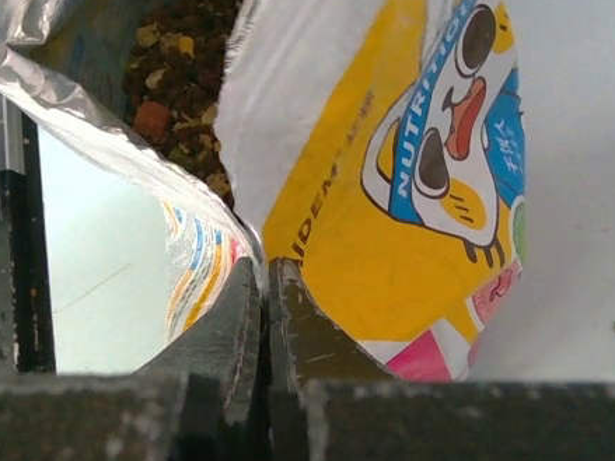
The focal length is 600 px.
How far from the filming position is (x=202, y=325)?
9.8 centimetres

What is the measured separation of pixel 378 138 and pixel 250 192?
5.0 cm

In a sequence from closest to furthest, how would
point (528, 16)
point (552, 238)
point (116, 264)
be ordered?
1. point (552, 238)
2. point (528, 16)
3. point (116, 264)

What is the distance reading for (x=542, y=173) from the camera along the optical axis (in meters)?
0.39

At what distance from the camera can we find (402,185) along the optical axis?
177 mm

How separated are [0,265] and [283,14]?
16.71 inches

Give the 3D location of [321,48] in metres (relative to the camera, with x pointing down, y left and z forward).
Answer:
(-0.041, -0.003, 0.136)

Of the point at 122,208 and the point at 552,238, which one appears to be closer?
the point at 552,238

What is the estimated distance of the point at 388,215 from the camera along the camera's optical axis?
17.3cm

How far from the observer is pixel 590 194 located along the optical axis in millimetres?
381

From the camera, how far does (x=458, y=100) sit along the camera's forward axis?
0.19m

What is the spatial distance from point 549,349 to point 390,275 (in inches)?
9.30

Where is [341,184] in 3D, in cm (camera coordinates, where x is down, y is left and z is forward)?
(-1.2, -0.8, 15.5)

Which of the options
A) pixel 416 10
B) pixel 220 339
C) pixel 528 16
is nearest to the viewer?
pixel 220 339

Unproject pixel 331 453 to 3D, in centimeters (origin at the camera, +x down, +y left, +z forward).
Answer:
(1.2, -0.1, 3.5)

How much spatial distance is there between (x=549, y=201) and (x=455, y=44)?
235 millimetres

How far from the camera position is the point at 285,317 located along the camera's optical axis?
101 millimetres

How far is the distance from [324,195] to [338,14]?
0.04m

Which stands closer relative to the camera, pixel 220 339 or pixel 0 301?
pixel 220 339

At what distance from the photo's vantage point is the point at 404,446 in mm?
33

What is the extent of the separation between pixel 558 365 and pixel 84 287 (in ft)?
1.08

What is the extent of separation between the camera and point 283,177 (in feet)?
0.45

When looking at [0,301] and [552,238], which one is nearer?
[552,238]
